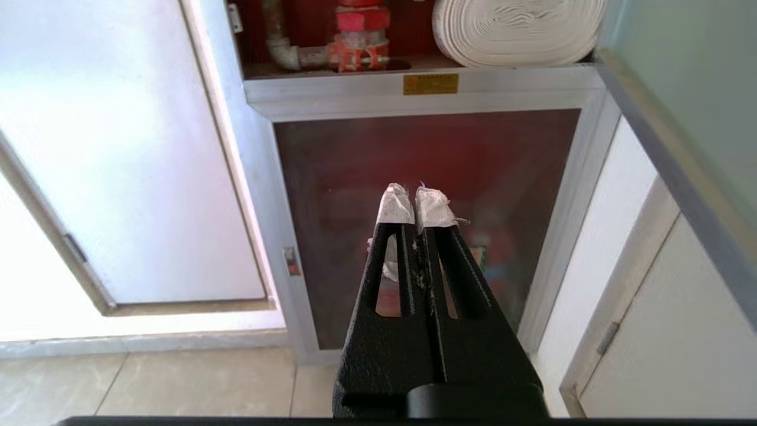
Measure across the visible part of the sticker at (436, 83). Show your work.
Physical size ≈ 8.8 cm
Opposite edges: (403, 85), (457, 83)
Size in the image = √((457 - 403)² + (85 - 83)²) = 54 px
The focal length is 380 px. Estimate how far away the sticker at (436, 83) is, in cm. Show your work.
Depth = focal length × physical size / size in the image = 380 × 8.8 / 54 = 61.9 cm
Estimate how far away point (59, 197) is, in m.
0.989
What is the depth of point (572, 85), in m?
0.625
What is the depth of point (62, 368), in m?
1.274
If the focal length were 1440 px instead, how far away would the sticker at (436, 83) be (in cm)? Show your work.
Depth = focal length × physical size / size in the image = 1440 × 8.8 / 54 = 234.7 cm
